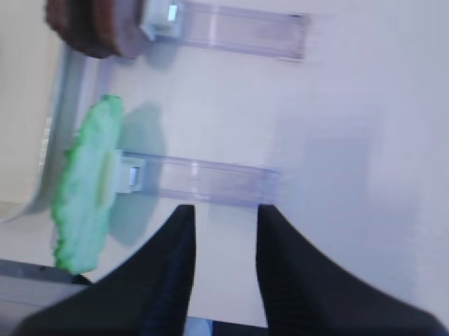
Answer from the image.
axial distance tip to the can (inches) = no can in this image
